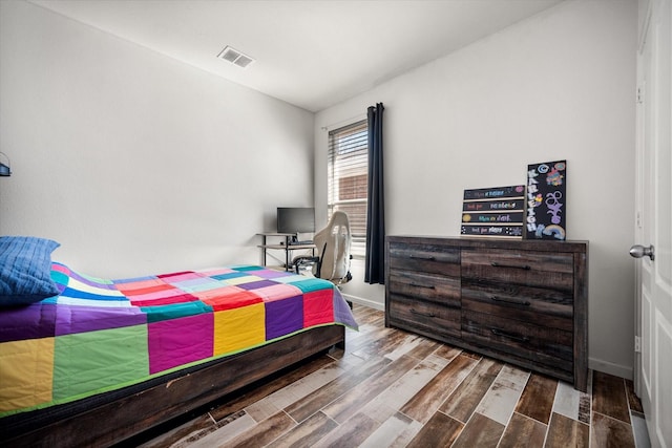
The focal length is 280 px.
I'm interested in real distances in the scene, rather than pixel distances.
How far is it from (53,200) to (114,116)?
90cm

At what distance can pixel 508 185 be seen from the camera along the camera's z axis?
245 cm

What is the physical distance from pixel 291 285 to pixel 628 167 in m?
2.49

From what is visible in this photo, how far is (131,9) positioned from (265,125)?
170 centimetres

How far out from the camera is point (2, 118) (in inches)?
83.5

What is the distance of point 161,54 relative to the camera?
2.88m

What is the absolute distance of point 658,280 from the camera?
42.3 inches

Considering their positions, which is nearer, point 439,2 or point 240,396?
point 240,396

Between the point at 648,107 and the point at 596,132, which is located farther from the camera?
the point at 596,132

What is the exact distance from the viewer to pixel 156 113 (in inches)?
113

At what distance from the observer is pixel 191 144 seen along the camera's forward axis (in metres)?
3.11

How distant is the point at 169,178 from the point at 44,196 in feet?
3.10

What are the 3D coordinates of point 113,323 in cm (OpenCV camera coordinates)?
(-103, 46, 131)

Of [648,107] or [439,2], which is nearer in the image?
[648,107]

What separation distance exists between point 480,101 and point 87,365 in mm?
3296

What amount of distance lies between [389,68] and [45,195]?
11.1 ft

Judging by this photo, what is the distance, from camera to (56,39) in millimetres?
2324

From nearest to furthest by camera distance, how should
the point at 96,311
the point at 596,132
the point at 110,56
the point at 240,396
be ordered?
the point at 96,311 < the point at 240,396 < the point at 596,132 < the point at 110,56

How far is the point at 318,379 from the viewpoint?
190 cm

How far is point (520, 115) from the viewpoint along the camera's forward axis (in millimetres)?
2395

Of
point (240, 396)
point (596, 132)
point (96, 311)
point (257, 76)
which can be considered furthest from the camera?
point (257, 76)

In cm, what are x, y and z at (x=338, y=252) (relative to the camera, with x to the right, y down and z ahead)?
(3, 29, 294)

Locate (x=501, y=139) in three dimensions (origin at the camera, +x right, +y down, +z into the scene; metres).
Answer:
(1.46, -0.75, 2.50)
